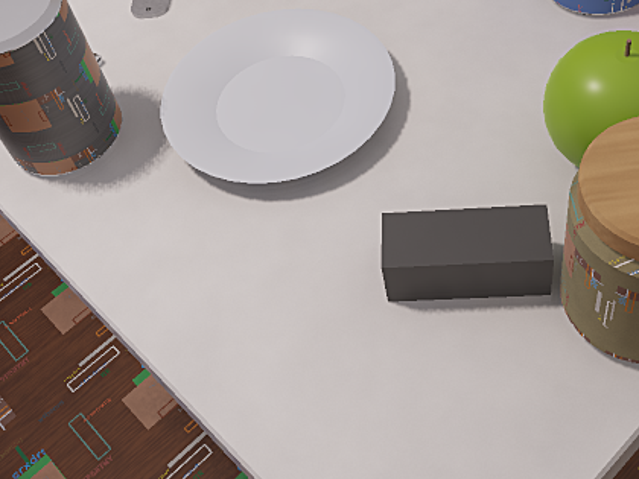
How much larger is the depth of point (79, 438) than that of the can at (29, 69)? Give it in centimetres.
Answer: 74.9
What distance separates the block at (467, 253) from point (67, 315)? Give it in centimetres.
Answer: 102.1
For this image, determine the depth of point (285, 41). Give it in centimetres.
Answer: 59.7
